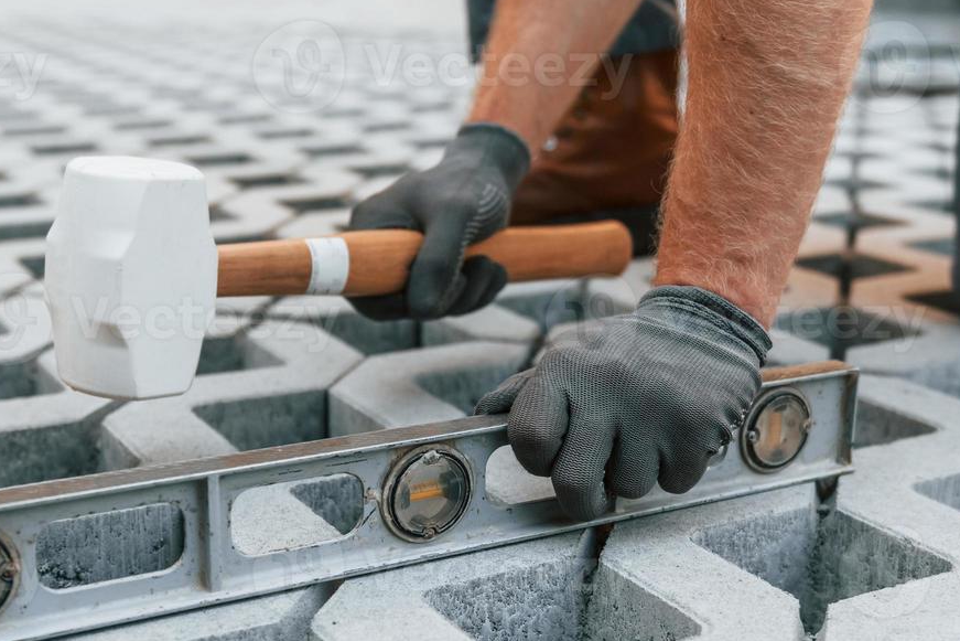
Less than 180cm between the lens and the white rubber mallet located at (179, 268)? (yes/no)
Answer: yes
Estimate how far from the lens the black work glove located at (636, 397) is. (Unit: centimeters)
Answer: Roughly 101.6cm from the viewpoint.
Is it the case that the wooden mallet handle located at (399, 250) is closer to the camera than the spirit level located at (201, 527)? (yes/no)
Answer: no
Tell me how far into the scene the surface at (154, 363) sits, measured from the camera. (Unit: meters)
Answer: Roughly 1.028m from the viewpoint.
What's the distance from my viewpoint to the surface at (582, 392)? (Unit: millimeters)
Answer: Its depth is about 1023mm.
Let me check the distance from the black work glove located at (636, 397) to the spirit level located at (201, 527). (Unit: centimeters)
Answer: approx 24.4cm
